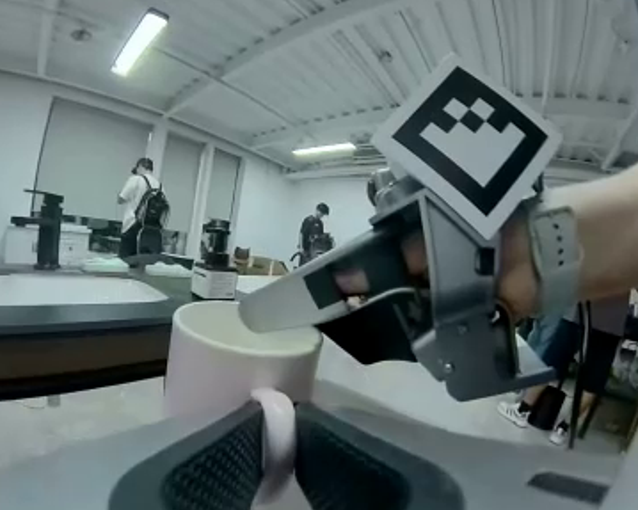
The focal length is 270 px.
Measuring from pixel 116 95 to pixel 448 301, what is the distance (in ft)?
14.775

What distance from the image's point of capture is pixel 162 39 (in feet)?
6.865

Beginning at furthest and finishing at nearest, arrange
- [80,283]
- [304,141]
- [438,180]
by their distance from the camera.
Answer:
[304,141] → [80,283] → [438,180]

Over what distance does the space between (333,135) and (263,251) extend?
8.315 feet

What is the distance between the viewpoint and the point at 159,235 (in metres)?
2.578

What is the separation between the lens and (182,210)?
4.163 metres

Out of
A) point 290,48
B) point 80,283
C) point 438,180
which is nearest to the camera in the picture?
point 438,180

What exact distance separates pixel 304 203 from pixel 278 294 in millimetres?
5391

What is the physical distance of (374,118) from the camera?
3.510 meters

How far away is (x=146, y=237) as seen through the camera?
7.960ft

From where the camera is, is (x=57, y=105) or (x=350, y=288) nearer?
(x=350, y=288)

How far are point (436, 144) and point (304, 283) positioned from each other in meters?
0.088

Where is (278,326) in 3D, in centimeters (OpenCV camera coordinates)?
(-2.2, 4.0, 14.7)

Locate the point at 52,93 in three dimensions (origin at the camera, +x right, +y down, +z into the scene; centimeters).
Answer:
(-336.0, -226.9, 220.7)

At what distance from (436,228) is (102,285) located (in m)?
0.613

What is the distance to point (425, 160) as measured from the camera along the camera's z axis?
0.110 m

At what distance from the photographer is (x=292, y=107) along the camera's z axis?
362.0 cm

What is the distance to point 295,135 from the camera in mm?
4187

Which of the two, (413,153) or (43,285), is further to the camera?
(43,285)

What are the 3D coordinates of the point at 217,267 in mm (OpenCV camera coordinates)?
(-181, 21, 458)

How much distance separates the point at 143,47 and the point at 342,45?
1.851m

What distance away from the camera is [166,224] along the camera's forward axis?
2733 mm
